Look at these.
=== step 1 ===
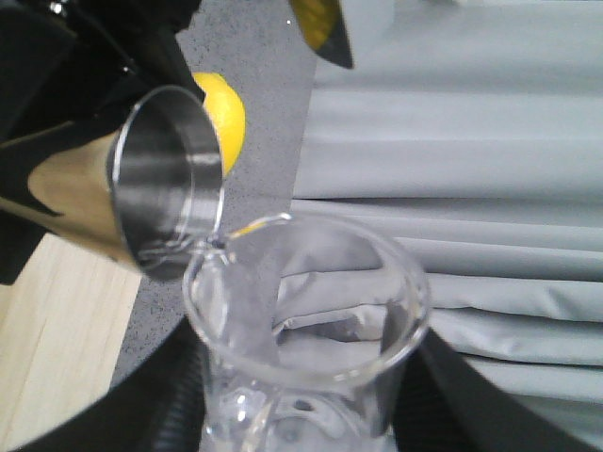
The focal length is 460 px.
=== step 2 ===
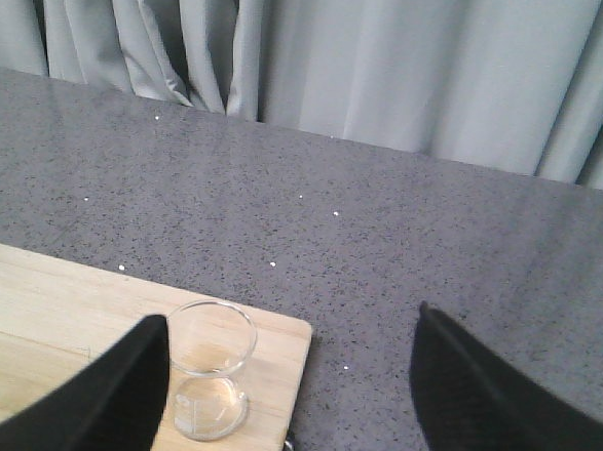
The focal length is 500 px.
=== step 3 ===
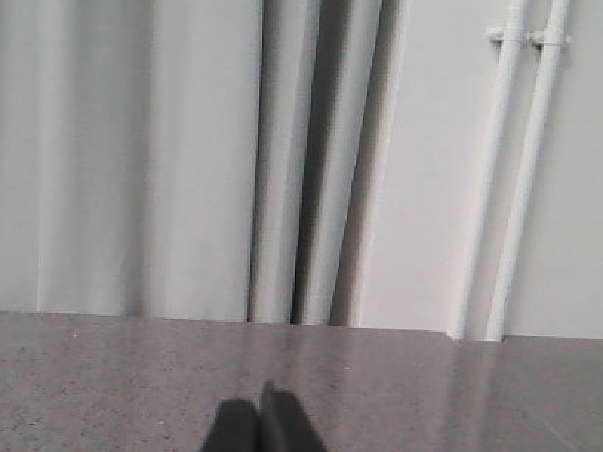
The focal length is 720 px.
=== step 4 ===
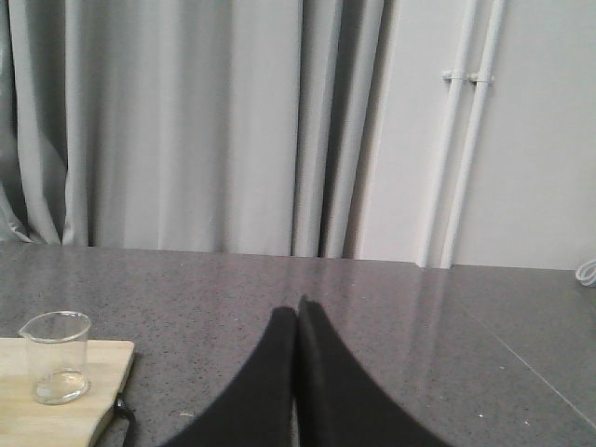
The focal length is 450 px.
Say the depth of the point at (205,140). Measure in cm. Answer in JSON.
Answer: {"result_cm": 76.1}
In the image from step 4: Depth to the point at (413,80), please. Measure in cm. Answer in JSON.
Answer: {"result_cm": 77.9}
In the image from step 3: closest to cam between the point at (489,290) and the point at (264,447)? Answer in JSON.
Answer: {"result": "point at (264,447)"}
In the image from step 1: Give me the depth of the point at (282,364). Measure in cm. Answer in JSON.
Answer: {"result_cm": 13.2}
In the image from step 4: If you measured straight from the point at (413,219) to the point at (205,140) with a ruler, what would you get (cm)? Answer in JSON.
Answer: {"result_cm": 40.2}
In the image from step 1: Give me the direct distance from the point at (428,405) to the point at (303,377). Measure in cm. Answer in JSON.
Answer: {"result_cm": 2.6}
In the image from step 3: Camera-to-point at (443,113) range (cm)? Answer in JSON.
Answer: {"result_cm": 81.6}
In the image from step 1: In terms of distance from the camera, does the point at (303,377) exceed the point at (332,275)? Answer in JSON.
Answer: {"result": false}
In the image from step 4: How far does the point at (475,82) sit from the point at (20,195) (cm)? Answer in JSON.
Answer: {"result_cm": 77.6}
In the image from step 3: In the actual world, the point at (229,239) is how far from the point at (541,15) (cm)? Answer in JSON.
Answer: {"result_cm": 41.1}
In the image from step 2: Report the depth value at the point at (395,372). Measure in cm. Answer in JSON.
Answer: {"result_cm": 34.9}
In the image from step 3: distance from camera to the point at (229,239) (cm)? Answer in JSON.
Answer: {"result_cm": 80.1}
